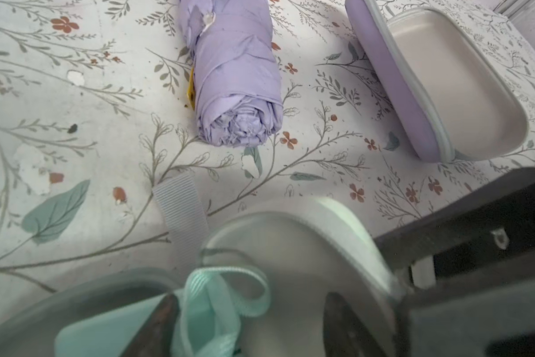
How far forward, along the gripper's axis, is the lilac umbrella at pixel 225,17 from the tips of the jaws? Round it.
About 13 cm.

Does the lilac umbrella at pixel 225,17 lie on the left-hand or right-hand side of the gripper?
Left.

